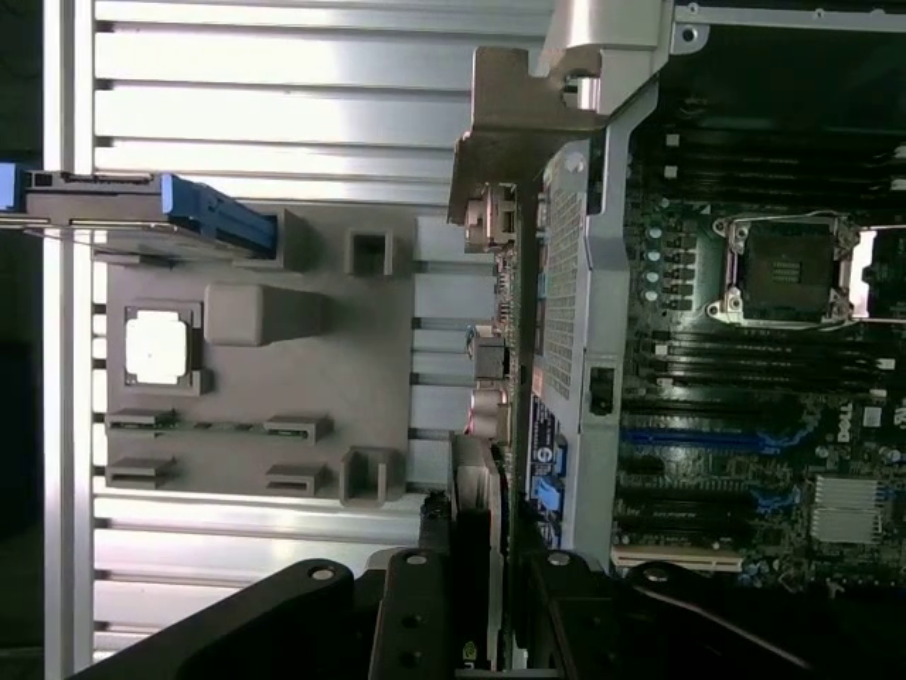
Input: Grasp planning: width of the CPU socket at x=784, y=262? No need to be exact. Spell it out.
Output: eight centimetres
